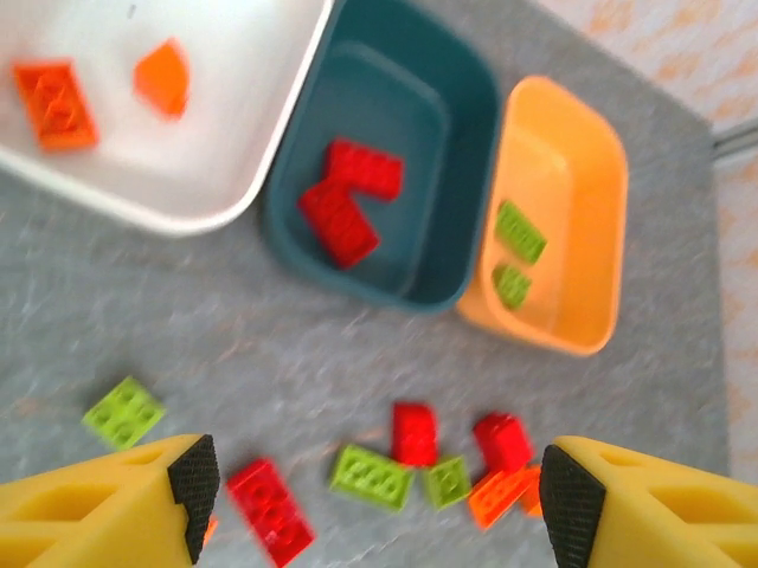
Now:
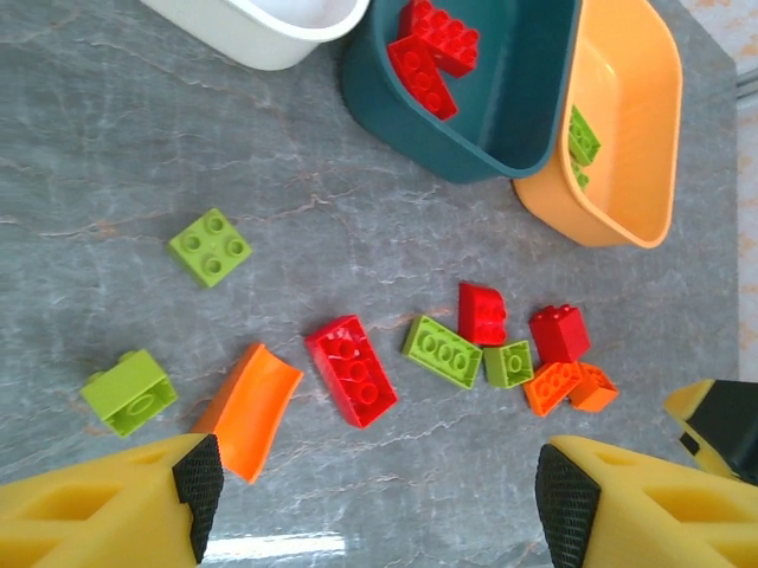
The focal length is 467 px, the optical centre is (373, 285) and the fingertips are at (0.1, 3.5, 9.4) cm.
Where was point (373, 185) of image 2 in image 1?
[298, 320]
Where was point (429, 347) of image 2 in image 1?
[356, 474]
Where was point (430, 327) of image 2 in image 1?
[357, 454]
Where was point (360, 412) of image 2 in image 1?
[278, 552]
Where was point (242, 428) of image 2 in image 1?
out of view
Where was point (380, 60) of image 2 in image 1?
[276, 232]
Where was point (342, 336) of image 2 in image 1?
[258, 481]
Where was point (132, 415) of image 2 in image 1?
out of view
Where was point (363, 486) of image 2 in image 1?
out of view
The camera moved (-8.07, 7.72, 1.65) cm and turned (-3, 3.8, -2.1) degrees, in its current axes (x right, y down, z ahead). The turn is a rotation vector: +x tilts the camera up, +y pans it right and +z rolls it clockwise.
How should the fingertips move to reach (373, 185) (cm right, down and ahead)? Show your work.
Match in image 1: (298, 320)
Lens distortion: small
Corrected for the turn = (298, 320) rotated by (3, -3.8, 2.1) degrees = (265, 292)
Parallax in x = 265 - 373 = -108 px
Pixels from centre = 265 - 373 = -108 px
Depth = (focal length * move right - pixels from centre * move ahead) / parallax = (467 * (-8.07) - (-108) * 1.65) / (-108) = (-3768.69 - (-178.2)) / (-108) = -3590.49 / (-108) = 33.2 cm
Right of the camera = (x - centre x) * depth / focal length = (373 - 373) * 33.2 / 467 = 0.0 cm
Down from the camera = (y - centre y) * depth / focal length = (185 - 285) * 33.2 / 467 = -7.1 cm
Offset = (right, down, depth) - fingertips = (0.0, -7.1, 33.2) - (0.1, 3.5, 9.4) = (-0.1, -10.6, 23.8) cm
Between the fingers? no
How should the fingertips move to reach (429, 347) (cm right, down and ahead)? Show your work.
Match in image 1: (356, 474)
Lens distortion: small
Corrected for the turn = (356, 474) rotated by (3, -3.8, 2.1) degrees = (319, 446)
Parallax in x = 319 - 429 = -110 px
Pixels from centre = 319 - 373 = -54 px
Depth = (focal length * move right - pixels from centre * move ahead) / parallax = (467 * (-8.07) - (-54) * 1.65) / (-110) = (-3768.69 - (-89.1)) / (-110) = -3679.59 / (-110) = 33.5 cm
Right of the camera = (x - centre x) * depth / focal length = (429 - 373) * 33.5 / 467 = 4.0 cm
Down from the camera = (y - centre y) * depth / focal length = (347 - 285) * 33.5 / 467 = 4.4 cm
Offset = (right, down, depth) - fingertips = (4.0, 4.4, 33.5) - (0.1, 3.5, 9.4) = (3.9, 0.9, 24.1) cm
Between the fingers? no
